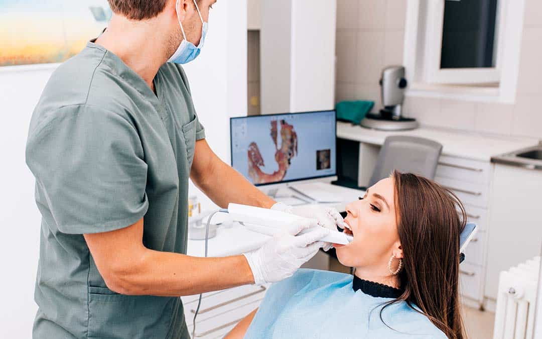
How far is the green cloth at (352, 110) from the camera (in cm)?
371.1
